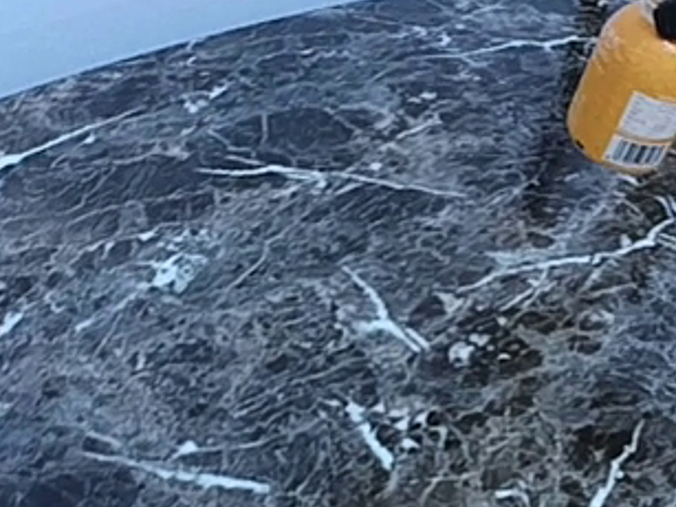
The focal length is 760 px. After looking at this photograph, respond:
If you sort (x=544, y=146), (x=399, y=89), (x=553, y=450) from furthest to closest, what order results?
(x=399, y=89), (x=544, y=146), (x=553, y=450)

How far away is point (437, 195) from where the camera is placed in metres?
0.47

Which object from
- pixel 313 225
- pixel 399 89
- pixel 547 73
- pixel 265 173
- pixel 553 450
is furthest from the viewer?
pixel 547 73

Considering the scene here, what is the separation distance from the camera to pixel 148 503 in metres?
0.30

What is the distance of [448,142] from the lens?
0.52 m

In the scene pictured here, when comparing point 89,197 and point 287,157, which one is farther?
point 287,157

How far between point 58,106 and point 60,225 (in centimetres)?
13.7

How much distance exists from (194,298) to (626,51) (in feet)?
0.84

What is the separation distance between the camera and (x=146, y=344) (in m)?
0.36

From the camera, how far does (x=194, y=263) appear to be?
1.339 ft

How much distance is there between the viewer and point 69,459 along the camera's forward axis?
0.31 m

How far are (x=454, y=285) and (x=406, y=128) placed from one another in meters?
0.16

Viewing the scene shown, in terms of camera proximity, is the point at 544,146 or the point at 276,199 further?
the point at 544,146

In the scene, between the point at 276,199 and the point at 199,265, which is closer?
the point at 199,265

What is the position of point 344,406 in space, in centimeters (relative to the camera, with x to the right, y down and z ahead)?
(0.3, 7.1, 34.5)

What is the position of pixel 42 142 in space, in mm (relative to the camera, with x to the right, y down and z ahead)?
(-201, -77, 486)

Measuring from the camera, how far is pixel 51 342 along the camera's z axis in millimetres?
360

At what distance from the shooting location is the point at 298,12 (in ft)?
2.30

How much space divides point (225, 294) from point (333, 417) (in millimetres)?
95

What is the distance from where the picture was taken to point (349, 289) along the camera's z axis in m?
0.40

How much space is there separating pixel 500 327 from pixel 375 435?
0.10 metres

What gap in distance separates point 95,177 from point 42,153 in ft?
0.16

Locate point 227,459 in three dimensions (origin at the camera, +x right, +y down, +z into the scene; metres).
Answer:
(-0.049, 0.089, 0.319)
